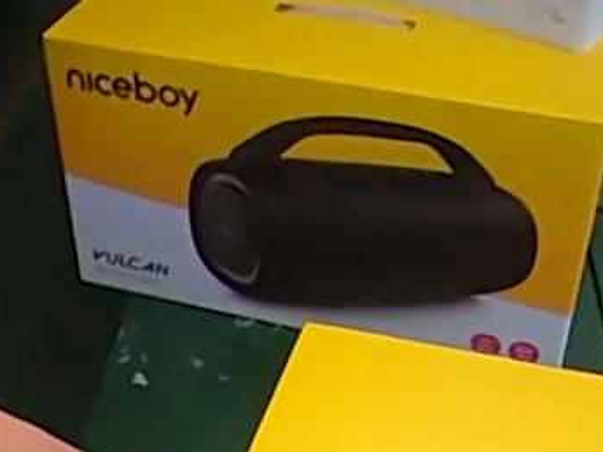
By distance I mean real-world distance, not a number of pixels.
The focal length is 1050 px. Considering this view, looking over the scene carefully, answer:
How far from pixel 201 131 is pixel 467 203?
0.207 meters

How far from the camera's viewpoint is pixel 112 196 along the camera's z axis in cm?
86.8

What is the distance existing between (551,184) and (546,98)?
0.201ft

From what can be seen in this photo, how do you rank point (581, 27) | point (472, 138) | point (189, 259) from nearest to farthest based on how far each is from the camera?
point (472, 138) → point (581, 27) → point (189, 259)

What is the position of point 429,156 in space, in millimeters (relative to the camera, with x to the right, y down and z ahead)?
(89, -49, 741)

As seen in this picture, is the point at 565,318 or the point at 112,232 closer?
the point at 565,318

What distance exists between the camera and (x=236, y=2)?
0.886m

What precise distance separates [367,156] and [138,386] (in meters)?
0.272

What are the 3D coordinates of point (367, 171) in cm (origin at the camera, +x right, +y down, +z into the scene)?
(4.8, -3.9, 76.4)

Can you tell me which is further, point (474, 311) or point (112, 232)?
point (112, 232)

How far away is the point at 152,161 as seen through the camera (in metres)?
0.836

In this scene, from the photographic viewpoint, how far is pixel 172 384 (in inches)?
33.43

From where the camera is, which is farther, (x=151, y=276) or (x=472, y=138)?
(x=151, y=276)

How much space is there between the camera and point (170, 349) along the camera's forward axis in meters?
0.860

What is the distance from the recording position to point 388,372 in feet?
1.703

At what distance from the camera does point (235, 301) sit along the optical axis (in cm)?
89.2

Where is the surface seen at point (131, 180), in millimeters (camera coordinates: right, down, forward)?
(-138, -37, 851)

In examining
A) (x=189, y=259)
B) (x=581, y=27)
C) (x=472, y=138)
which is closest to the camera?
(x=472, y=138)

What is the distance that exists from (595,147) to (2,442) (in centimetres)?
47.4

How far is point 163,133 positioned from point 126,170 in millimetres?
56

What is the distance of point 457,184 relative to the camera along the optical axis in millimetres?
752

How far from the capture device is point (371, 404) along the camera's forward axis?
1.751 feet

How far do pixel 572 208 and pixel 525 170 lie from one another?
0.143 ft
